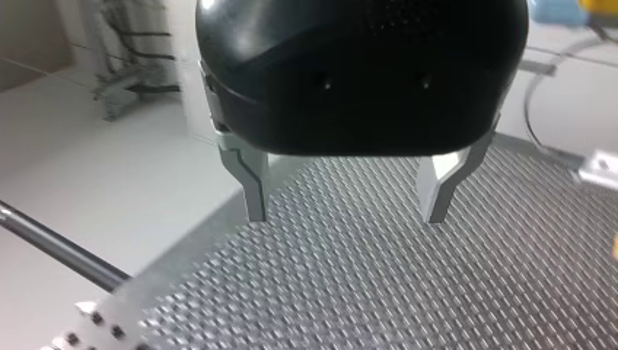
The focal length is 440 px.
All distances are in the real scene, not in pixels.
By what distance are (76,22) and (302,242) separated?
7.809ft

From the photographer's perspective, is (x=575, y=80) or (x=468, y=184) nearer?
(x=468, y=184)

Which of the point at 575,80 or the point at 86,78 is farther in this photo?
the point at 86,78

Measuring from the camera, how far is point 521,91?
1.135 meters

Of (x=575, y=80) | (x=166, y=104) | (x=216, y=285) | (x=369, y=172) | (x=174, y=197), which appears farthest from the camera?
(x=166, y=104)

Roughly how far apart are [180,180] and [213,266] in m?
1.417

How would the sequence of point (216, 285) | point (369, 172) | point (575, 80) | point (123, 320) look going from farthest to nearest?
point (575, 80) → point (369, 172) → point (216, 285) → point (123, 320)

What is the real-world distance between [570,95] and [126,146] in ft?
5.883

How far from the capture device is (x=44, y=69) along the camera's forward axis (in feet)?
8.106

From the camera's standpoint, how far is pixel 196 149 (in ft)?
6.814

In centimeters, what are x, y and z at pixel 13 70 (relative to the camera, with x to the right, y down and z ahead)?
(-161.1, -63.4, 237.7)

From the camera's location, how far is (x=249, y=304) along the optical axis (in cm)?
49.7

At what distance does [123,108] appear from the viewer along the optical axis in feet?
7.682

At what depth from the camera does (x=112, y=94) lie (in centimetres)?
226.7

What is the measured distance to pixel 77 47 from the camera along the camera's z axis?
250.4 cm

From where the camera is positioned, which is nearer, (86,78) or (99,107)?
(99,107)

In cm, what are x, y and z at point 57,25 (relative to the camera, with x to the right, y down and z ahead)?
(-139.6, -88.9, 241.5)

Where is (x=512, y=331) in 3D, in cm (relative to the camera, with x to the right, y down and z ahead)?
(21.6, 15.6, 48.5)

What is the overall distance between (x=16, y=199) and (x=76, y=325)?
62.23 inches

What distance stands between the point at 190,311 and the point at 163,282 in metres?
0.056

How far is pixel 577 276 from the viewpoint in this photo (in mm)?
554

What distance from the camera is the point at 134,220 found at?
167.0 cm

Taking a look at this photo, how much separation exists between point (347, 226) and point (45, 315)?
1.207 meters
